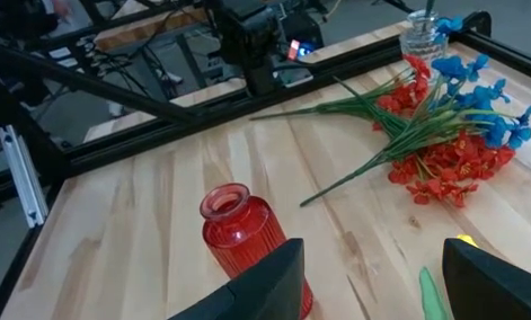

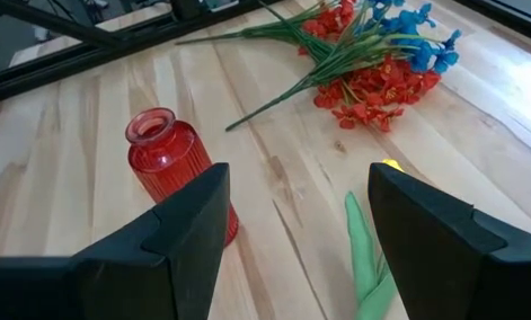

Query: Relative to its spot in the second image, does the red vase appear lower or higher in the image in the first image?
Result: lower
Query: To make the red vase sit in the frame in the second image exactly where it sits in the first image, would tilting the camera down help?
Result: no
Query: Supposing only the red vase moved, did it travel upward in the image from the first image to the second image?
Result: yes
